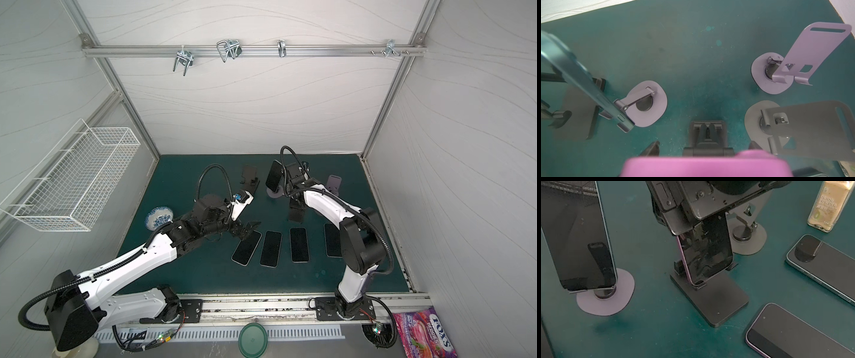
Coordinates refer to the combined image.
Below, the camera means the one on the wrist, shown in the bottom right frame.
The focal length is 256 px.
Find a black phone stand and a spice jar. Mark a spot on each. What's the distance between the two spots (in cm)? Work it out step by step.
Black phone stand: at (715, 299), depth ≈ 37.0 cm
Spice jar: at (833, 198), depth ≈ 40.0 cm
Difference in the image plane ≈ 23.9 cm
Depth difference = 40.0 - 37.0 = 3.0 cm
Straight-line distance = sqrt(difference in the image plane^2 + depth difference^2) = sqrt(23.9^2 + 3.0^2) = 24.1 cm
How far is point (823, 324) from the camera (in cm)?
35.2
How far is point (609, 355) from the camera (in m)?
0.33
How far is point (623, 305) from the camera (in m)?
0.37
